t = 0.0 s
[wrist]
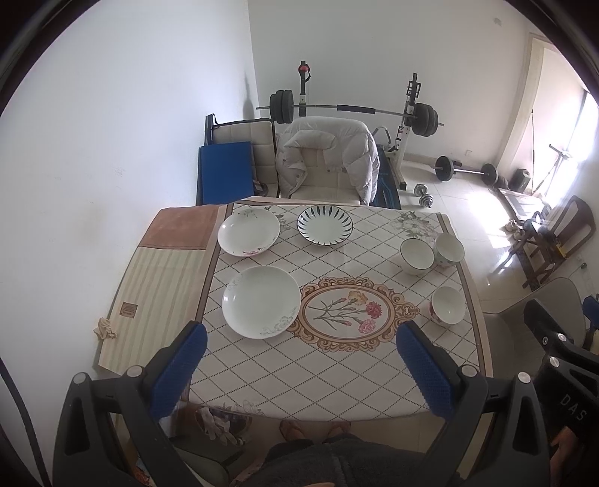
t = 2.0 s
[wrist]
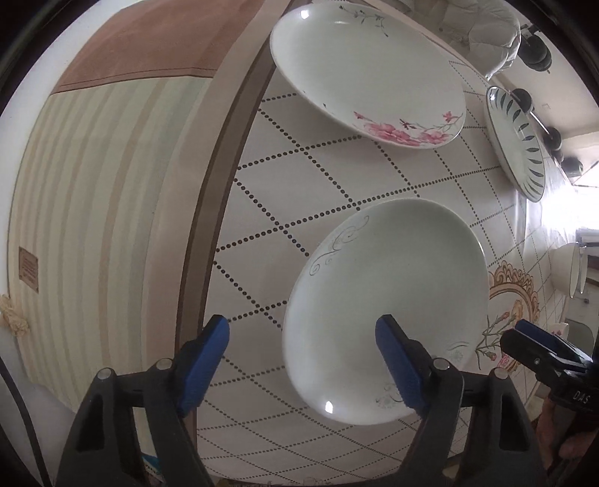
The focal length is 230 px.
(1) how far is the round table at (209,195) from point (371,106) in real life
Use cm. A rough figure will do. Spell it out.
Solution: seventeen centimetres
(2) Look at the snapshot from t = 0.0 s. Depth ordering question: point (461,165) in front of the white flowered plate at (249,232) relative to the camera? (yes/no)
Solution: no
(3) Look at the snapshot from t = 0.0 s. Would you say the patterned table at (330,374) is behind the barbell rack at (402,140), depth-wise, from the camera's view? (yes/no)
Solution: no
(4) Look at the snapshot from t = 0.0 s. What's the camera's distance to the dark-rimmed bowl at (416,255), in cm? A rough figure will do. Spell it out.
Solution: sixty-two centimetres
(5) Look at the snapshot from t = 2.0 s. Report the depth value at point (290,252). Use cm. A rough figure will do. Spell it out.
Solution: eighteen centimetres
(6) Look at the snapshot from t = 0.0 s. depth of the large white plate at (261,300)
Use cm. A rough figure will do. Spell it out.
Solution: sixty centimetres
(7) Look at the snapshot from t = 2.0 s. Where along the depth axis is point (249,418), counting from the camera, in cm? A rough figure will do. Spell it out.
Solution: eighteen centimetres
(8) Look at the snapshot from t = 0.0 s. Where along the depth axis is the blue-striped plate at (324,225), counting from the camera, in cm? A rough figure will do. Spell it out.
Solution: seventy-five centimetres
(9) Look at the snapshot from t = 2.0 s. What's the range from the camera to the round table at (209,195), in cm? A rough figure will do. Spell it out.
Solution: seventeen centimetres
